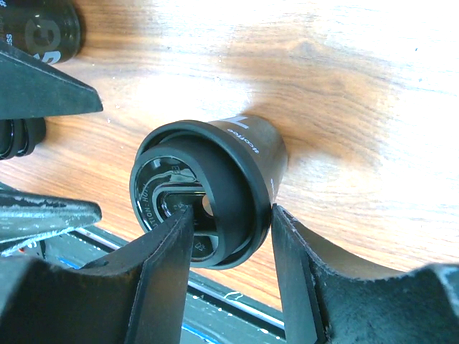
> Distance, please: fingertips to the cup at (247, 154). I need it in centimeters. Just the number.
3.2
